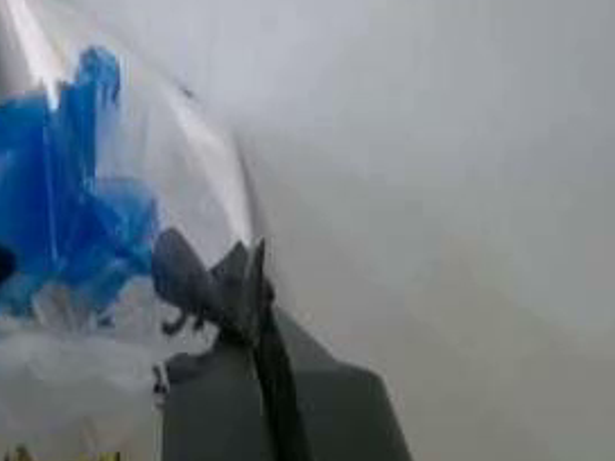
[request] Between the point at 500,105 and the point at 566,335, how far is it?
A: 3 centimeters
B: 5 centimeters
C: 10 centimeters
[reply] C
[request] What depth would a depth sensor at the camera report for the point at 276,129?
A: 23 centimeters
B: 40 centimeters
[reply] B
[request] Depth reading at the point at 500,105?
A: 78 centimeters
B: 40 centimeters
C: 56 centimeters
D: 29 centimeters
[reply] B
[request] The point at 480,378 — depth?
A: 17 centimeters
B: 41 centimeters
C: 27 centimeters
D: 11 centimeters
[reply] B
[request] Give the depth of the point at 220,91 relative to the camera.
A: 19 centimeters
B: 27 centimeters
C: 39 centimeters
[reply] C
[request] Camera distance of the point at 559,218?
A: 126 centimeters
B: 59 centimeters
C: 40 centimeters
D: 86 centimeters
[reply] C
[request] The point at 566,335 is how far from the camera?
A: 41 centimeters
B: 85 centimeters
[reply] A
